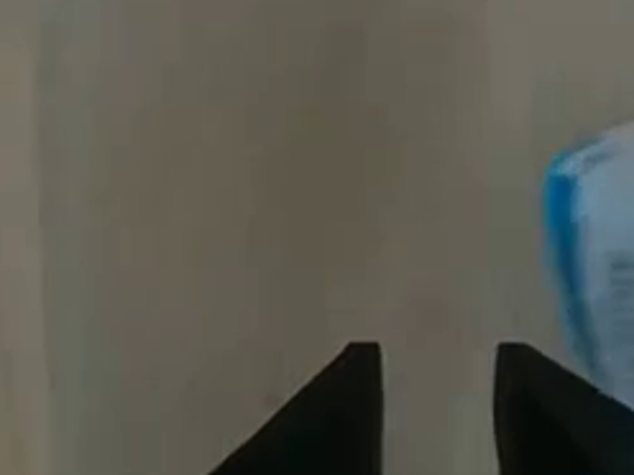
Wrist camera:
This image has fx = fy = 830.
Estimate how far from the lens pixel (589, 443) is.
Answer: The camera is separated from pixel (589, 443) by 2.9 inches.
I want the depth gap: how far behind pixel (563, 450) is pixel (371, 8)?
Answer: Seen from the camera, pixel (371, 8) lies further off than pixel (563, 450) by about 2.9 inches.
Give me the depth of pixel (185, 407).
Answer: In camera coordinates, pixel (185, 407) has a depth of 6.5 inches.
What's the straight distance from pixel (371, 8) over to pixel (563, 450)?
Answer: The segment joining pixel (371, 8) and pixel (563, 450) has a length of 3.8 inches.
